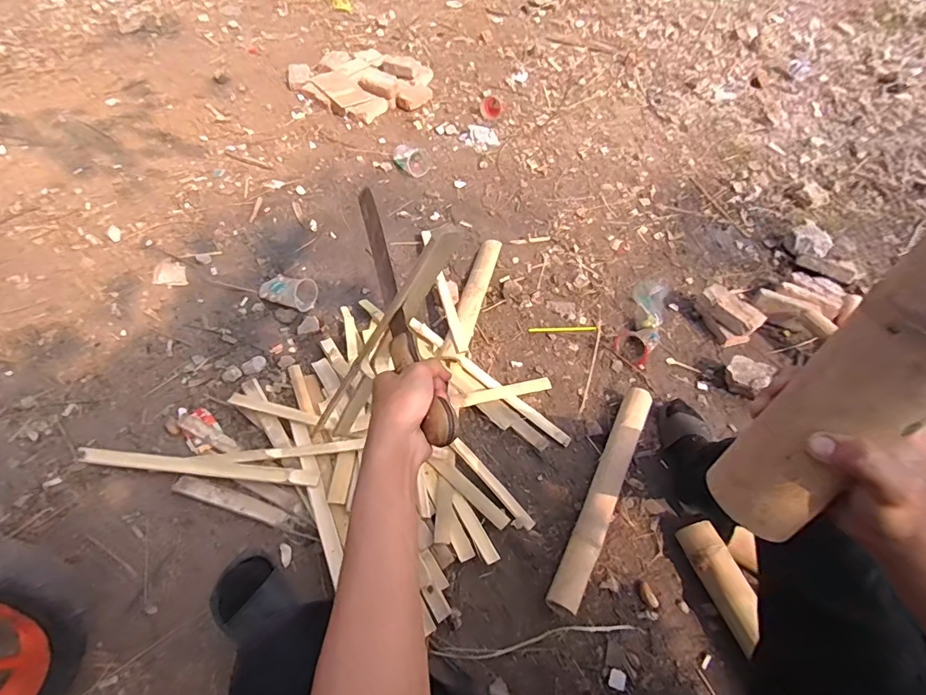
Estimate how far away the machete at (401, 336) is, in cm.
52.5
